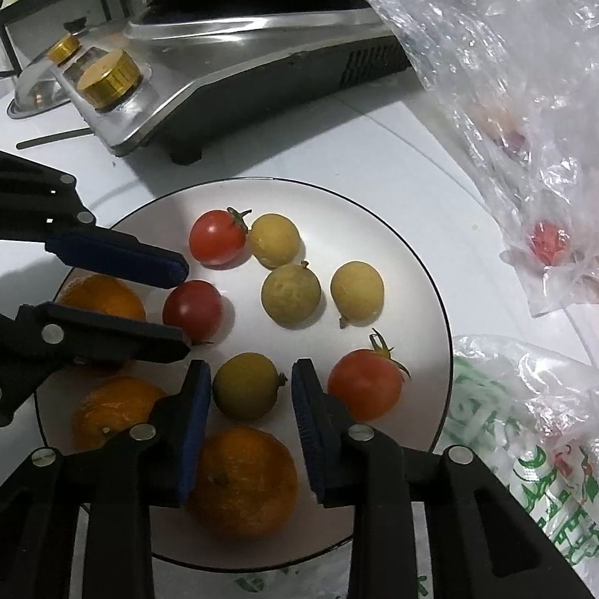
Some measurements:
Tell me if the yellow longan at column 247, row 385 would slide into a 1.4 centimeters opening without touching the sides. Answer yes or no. no
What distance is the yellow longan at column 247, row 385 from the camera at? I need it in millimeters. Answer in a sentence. The yellow longan at column 247, row 385 is at a depth of 111 millimeters.
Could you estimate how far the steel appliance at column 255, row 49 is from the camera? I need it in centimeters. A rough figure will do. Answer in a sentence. The z-distance from the camera to the steel appliance at column 255, row 49 is 17 centimeters.
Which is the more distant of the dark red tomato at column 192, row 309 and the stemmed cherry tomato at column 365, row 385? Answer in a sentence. Of the dark red tomato at column 192, row 309 and the stemmed cherry tomato at column 365, row 385, the one farther from the camera is the dark red tomato.
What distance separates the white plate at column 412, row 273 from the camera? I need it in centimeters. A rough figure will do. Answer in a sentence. The camera is separated from the white plate at column 412, row 273 by 13 centimeters.
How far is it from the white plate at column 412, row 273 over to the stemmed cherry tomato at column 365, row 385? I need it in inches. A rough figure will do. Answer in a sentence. As the crow flies, the white plate at column 412, row 273 to the stemmed cherry tomato at column 365, row 385 is 2 inches.
